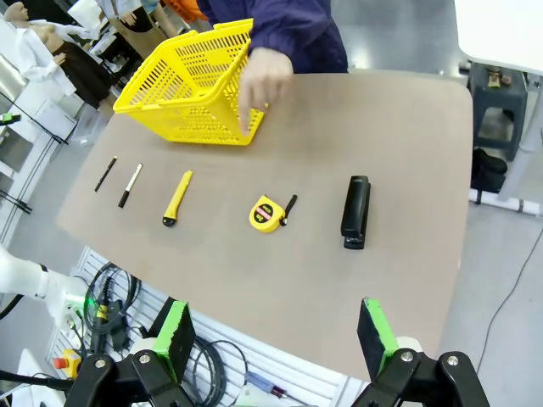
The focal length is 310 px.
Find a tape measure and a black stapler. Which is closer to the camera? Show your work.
Tape measure: pixel (266, 215), depth: about 48.5 cm
Black stapler: pixel (357, 203), depth: about 40.0 cm
Compare the depths: 40.0 < 48.5
Closer to the camera: black stapler
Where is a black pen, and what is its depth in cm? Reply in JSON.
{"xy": [114, 158], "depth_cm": 88.6}
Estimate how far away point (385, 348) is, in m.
0.09
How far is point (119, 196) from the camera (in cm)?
78.7
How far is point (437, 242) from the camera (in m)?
0.38
